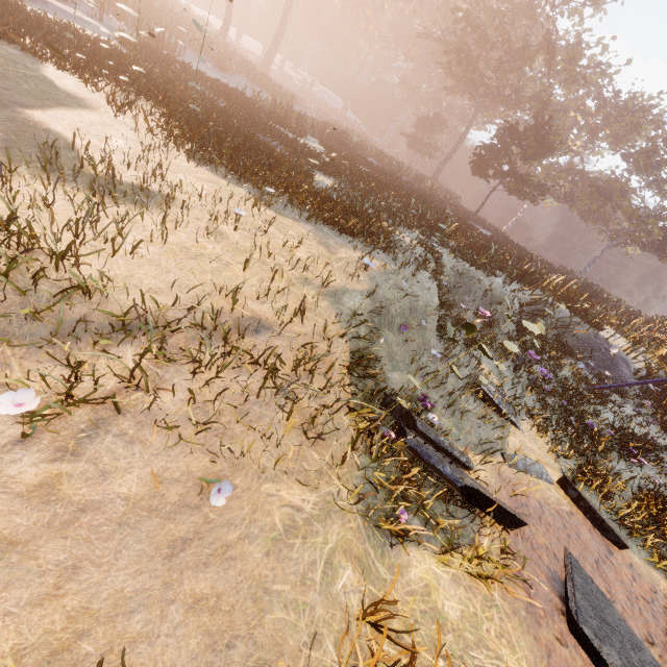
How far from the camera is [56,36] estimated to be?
880 centimetres

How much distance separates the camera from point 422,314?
7199mm

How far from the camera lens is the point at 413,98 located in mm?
58000

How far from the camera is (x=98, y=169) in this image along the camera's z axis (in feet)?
17.1

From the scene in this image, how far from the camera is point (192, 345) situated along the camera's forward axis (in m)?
3.45

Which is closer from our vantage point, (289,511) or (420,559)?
(289,511)

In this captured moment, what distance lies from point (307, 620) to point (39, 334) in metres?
3.20

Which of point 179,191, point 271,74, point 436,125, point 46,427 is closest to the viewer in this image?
point 46,427

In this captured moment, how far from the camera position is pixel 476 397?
22.4 ft

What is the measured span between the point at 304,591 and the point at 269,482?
2.87 ft

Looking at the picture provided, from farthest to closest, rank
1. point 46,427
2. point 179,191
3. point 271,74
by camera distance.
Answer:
point 271,74 → point 179,191 → point 46,427

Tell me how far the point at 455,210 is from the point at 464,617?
99.7 ft

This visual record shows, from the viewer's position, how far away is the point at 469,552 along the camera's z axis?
3621mm

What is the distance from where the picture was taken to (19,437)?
258cm

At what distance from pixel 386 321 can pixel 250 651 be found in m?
5.18

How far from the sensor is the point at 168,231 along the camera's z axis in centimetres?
444

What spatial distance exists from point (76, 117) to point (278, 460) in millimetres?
7429

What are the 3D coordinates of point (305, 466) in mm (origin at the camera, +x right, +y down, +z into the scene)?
(-269, 1293, 3244)

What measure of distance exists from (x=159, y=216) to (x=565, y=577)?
742 cm

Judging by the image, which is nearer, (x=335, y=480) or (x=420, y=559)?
(x=335, y=480)

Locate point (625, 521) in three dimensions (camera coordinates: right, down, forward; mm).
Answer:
(5078, 3268, 5793)

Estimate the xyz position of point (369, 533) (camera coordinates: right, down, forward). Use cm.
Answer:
(35, 194, 324)

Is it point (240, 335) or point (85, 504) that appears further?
point (240, 335)
